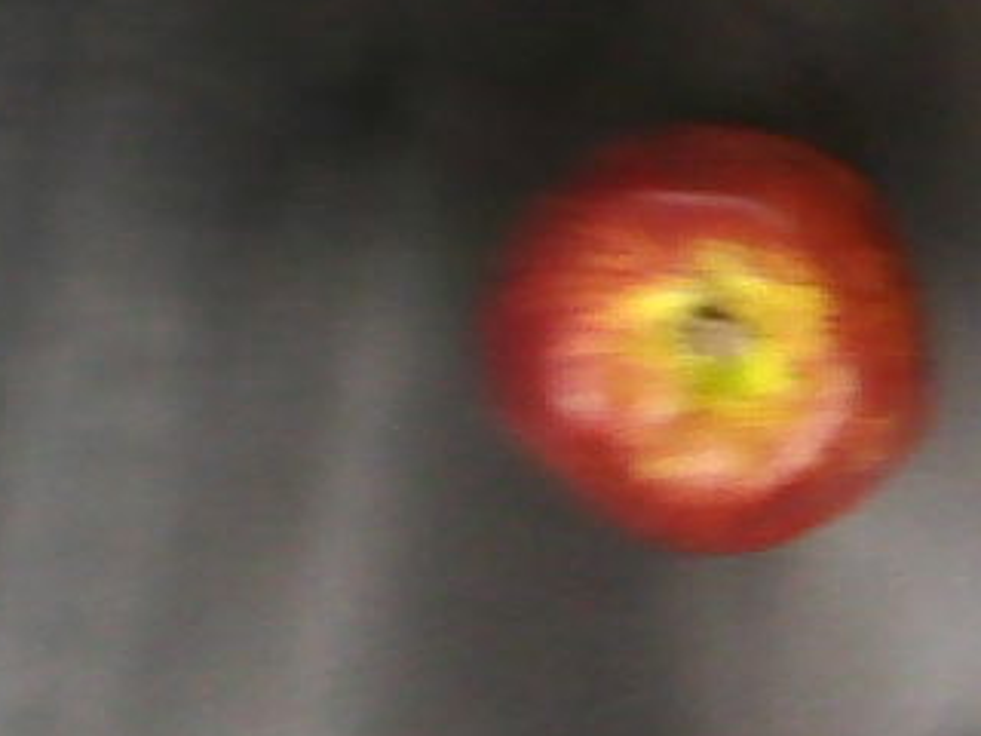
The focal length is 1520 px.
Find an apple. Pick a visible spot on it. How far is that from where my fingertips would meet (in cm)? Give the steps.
Where the fingertips would meet: at (499, 567), depth ≈ 12.0 cm
Apple: at (703, 348), depth ≈ 22.0 cm
Forward = object depth - fingertip depth = 22.0 - 12.0 = 10.0 cm
Right of the fingertips ≈ 3.0 cm
Down from the fingertips ≈ -0.7 cm
Distance = √(forward² + right² + down²) = √(10.0² + 3.0² + (-0.7)²) = 10.5 cm
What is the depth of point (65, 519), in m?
0.307
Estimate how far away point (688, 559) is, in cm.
29.0
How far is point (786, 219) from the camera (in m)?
0.230
